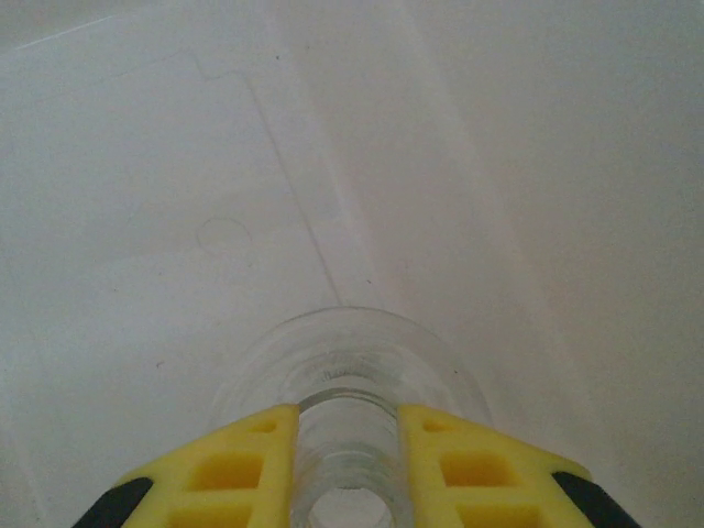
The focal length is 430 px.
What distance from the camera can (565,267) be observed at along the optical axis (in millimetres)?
212

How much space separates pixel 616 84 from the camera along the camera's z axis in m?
0.224

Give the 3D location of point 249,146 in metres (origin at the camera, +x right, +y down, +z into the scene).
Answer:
(-0.047, -0.058, 0.210)

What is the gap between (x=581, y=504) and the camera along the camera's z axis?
5.5 centimetres

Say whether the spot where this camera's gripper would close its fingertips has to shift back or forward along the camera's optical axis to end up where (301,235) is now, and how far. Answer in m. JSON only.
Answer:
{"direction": "forward", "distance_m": 0.113}

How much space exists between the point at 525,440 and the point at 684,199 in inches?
5.78

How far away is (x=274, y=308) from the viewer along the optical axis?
202 millimetres

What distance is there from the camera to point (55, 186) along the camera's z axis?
8.02 inches

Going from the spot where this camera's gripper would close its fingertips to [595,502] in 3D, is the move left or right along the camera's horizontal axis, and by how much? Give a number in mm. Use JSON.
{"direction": "right", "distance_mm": 32}

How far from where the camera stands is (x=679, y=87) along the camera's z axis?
0.226 m

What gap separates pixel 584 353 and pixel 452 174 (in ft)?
0.355

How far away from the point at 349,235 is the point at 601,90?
0.505 ft

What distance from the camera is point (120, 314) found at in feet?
0.651

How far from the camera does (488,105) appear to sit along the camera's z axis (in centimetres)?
22.0

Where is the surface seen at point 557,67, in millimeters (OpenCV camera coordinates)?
(111, -104, 224)

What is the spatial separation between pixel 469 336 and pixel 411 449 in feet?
0.471

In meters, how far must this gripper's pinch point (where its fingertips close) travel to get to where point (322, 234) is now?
0.125

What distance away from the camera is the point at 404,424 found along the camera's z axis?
0.080m

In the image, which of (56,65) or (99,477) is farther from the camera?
(56,65)

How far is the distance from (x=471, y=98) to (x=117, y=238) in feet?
0.616

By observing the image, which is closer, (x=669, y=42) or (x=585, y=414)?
(x=585, y=414)

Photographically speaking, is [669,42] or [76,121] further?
[669,42]

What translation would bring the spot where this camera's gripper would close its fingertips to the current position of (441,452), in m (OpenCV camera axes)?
(0.015, -0.005, -0.024)

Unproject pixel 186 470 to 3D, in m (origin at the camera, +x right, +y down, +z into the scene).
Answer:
(-0.024, 0.031, 0.065)

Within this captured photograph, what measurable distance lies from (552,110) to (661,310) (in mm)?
114
